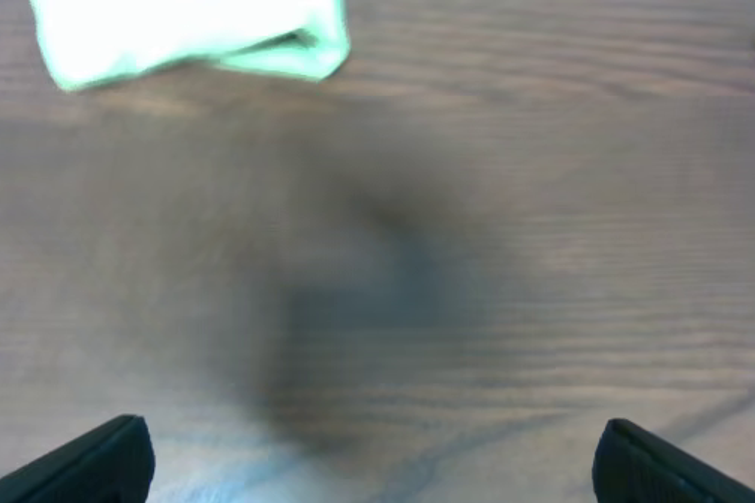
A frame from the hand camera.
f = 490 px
- Sideways and up-down adjustment to point the claw at the small light-green terry cloth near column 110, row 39, in centimetres? No need to be exact. Write numbers in words.
- left fourteen centimetres and up seven centimetres
- What is the projected distance from the fingertips to the small light-green terry cloth along the approach direction, in centimetres? No need to be exact. Write numbers in words.
- twenty-two centimetres
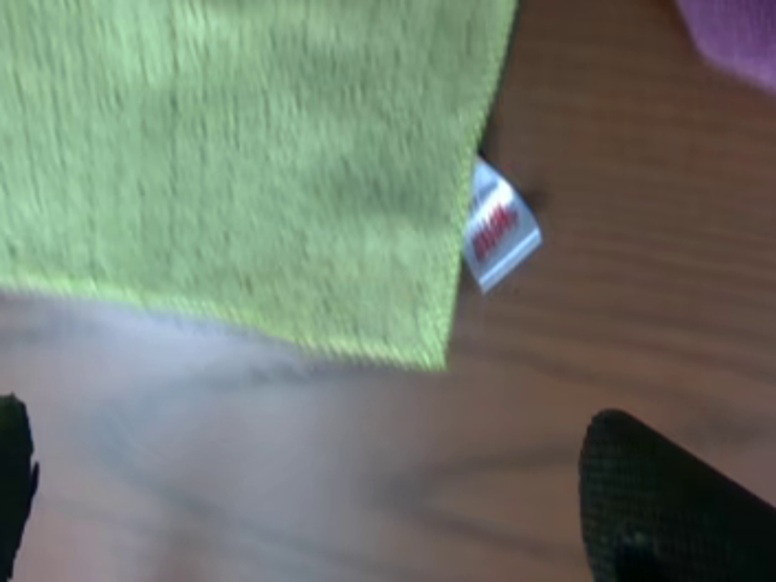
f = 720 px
- Sideways and up-down adjustment to point the claw at the small light-green terry cloth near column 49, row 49, in centimetres? No need to be exact. Write numbers in words.
- left six centimetres and up three centimetres
- What is the projected distance from the fingertips to the small light-green terry cloth along the approach direction, in centimetres? No need to be exact. Write numbers in words.
- ten centimetres
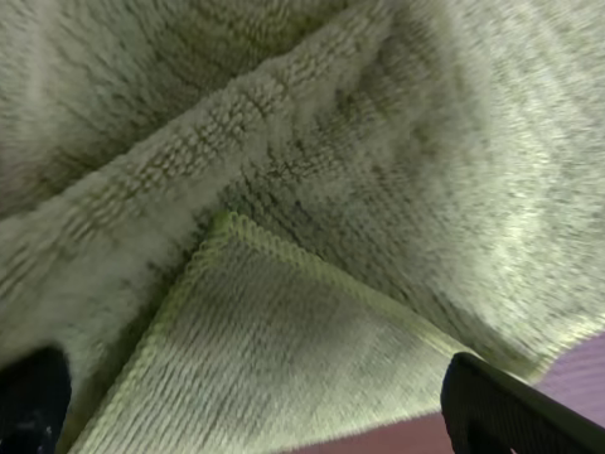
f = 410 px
- Sideways and up-down adjustment to point the claw at the cloth near column 417, row 131, in centimetres? No need to be exact. Write numbers in words.
- right five centimetres and up five centimetres
- What is the projected distance from the fingertips to the cloth near column 417, row 131 along the approach direction, in centimetres? No need to be exact. Write numbers in words.
- four centimetres
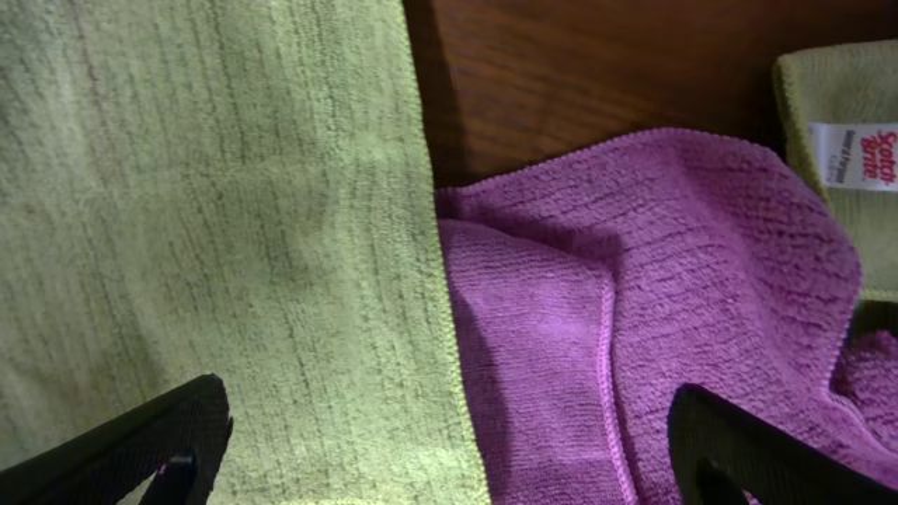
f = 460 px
- What is the projected distance from the fingertips to the small light-green terry cloth near column 219, row 243 along the approach direction, in centimetres? No need to be exact. Write numbers in words.
- nine centimetres
